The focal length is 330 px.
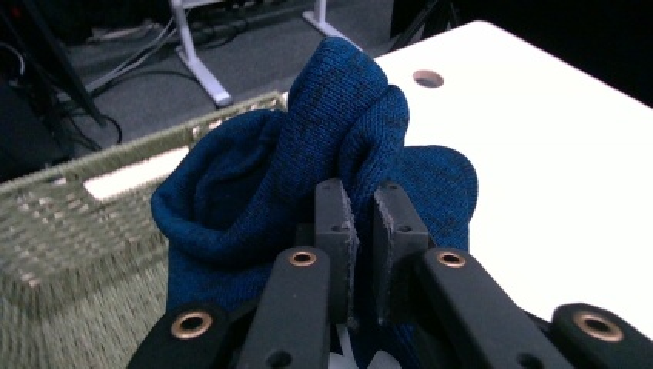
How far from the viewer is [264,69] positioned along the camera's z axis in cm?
161.7

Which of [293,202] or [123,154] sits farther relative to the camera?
[123,154]

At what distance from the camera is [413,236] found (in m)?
0.08

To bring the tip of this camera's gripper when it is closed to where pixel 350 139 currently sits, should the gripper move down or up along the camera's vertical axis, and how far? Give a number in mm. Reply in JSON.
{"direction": "up", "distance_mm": 21}

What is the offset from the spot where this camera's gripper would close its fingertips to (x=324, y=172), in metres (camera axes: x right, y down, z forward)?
(-0.011, -0.010, 0.001)

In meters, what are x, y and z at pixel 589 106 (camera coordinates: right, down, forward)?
(0.405, -0.118, 0.507)

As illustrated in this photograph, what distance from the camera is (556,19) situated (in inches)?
50.73

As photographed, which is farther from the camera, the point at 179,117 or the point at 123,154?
the point at 179,117

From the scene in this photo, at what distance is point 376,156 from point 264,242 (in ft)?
0.17

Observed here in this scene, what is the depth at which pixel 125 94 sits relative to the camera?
4.804 ft

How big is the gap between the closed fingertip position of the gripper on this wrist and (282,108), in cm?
19.6

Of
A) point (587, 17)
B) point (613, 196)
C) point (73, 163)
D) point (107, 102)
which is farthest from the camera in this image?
point (107, 102)

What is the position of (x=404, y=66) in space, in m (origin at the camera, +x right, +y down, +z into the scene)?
(0.128, -0.189, 0.537)

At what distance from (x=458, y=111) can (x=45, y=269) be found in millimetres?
503

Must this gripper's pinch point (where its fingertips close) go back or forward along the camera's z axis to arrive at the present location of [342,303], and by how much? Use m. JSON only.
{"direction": "back", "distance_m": 0.030}

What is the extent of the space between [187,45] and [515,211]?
1578 mm

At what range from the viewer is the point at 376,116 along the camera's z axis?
107mm

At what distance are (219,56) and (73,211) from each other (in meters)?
1.60

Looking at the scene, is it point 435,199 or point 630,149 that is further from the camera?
point 630,149

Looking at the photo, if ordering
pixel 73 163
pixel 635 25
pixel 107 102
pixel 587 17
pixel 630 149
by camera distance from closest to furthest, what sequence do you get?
pixel 73 163
pixel 630 149
pixel 635 25
pixel 587 17
pixel 107 102

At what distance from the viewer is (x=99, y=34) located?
1.70 metres

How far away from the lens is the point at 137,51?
164.4 centimetres

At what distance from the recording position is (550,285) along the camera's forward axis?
325mm

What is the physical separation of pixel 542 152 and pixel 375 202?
442 millimetres

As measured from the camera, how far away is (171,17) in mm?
1760

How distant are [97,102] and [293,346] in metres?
1.73

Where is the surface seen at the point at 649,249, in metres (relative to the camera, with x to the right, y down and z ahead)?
(0.350, 0.071, 0.358)
